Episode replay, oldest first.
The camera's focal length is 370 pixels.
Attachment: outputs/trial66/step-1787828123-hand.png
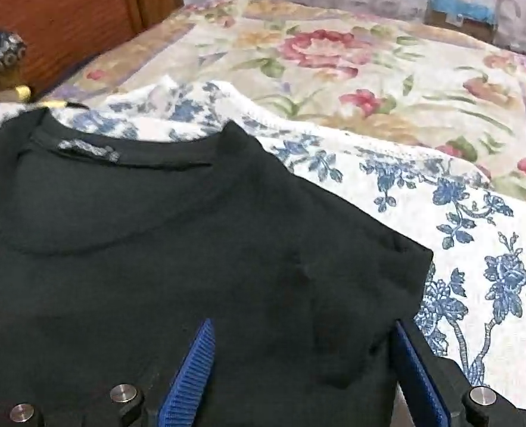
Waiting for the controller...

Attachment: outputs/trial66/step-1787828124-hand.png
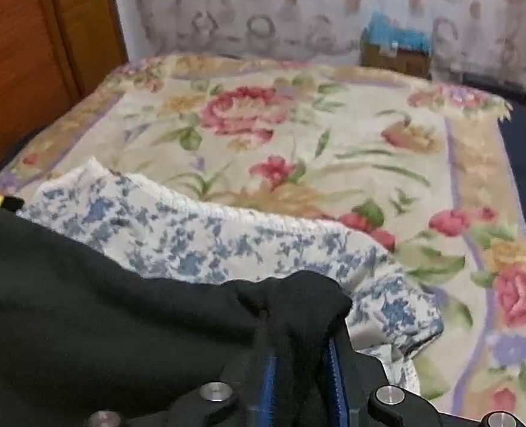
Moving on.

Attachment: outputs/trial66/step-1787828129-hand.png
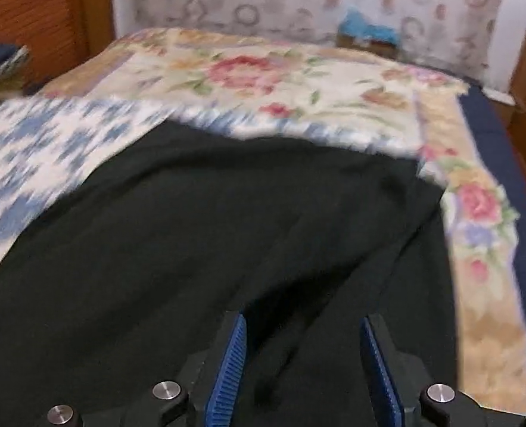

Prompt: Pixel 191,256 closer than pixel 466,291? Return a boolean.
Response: True

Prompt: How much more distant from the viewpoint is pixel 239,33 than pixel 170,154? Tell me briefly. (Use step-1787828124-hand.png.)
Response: Just about 95 cm.

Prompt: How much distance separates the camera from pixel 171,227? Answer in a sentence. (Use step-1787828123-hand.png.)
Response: It's about 17 cm away.

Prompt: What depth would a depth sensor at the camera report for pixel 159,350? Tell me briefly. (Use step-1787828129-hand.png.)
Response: Around 18 cm.

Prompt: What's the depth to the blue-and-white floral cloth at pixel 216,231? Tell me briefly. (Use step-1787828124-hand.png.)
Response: Looks like 65 cm.

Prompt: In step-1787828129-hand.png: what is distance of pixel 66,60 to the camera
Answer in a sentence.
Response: I'd estimate 118 cm.

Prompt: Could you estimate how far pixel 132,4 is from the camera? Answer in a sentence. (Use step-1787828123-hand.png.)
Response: That's 109 cm.

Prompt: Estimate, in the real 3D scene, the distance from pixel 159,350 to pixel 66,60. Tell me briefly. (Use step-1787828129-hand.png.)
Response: Roughly 139 cm.

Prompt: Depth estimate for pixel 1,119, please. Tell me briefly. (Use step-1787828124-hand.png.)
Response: Roughly 91 cm.

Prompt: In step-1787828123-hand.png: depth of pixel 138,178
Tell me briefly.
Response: Maybe 20 cm.

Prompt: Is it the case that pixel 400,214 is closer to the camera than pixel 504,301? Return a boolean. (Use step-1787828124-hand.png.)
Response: False

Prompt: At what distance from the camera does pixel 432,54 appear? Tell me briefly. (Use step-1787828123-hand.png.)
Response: 89 cm from the camera.

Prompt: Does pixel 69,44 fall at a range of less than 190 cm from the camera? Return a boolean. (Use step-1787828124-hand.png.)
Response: True

